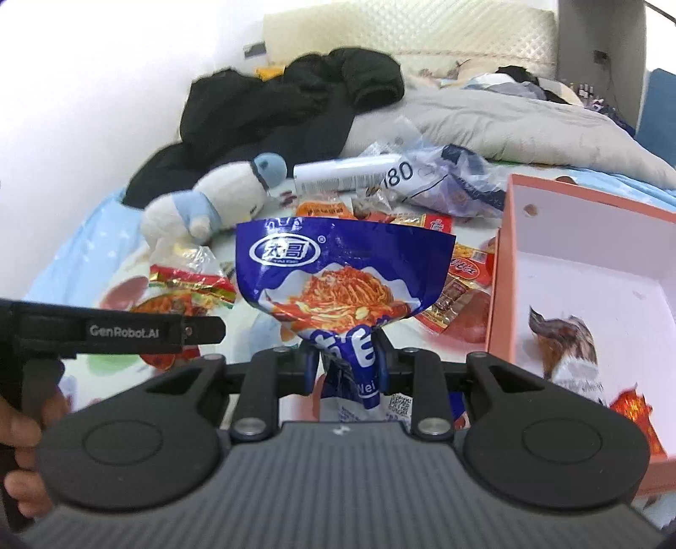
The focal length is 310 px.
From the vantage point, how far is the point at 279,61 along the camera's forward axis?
1.67 m

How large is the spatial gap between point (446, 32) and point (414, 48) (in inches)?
8.69

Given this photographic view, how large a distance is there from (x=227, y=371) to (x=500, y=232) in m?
0.38

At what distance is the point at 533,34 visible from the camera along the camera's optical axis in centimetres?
122.2

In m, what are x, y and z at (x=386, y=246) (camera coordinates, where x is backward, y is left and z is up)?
(-0.136, -0.019, 0.006)

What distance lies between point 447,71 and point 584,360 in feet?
5.99

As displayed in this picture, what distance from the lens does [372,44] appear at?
4.972 feet

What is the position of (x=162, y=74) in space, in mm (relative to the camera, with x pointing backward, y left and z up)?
(-1367, 1039, 1082)

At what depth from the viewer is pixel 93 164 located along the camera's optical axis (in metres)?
1.06

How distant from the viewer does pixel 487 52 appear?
1384 mm

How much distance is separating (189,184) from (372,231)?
0.65 meters

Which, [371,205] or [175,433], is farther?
[371,205]

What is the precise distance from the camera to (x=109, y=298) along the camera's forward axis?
0.42 m

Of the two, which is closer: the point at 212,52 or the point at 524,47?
the point at 524,47

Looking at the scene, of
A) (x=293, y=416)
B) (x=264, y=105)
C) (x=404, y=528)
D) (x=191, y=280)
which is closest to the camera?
(x=404, y=528)

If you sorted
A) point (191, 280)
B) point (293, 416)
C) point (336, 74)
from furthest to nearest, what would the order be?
point (336, 74)
point (293, 416)
point (191, 280)

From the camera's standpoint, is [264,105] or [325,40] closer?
[264,105]

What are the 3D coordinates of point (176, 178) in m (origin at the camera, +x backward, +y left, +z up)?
(-0.656, 0.392, 0.198)

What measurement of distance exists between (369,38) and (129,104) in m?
1.38

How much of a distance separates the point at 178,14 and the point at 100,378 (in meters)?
2.11

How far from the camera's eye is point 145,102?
1303 mm

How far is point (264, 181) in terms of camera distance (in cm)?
50.7

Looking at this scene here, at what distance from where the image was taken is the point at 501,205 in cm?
43.5
